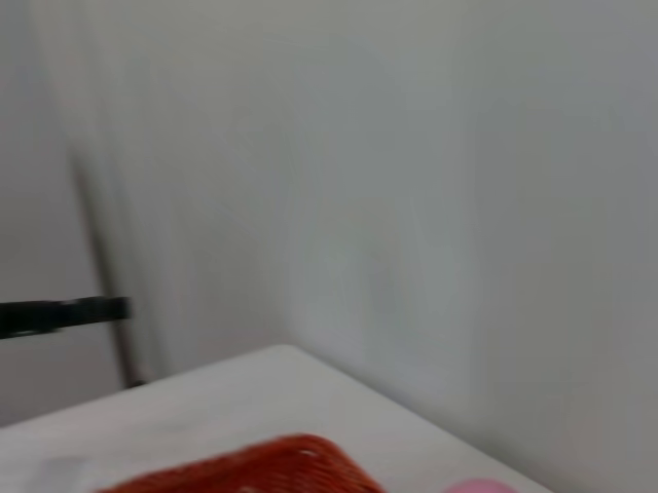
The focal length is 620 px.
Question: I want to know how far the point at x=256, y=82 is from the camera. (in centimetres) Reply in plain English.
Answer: The camera is separated from the point at x=256, y=82 by 72.8 cm.

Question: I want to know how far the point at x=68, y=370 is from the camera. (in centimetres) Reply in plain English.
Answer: The camera is separated from the point at x=68, y=370 by 136.8 cm.

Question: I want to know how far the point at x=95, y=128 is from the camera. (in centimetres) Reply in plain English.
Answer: The camera is separated from the point at x=95, y=128 by 122.4 cm.

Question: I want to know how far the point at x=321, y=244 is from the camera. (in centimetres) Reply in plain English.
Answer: The camera is separated from the point at x=321, y=244 by 72.1 cm.

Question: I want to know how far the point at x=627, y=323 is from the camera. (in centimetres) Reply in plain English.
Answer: The camera is separated from the point at x=627, y=323 by 42.3 cm.

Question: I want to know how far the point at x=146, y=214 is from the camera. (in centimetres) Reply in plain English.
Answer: The camera is separated from the point at x=146, y=214 by 116.0 cm.

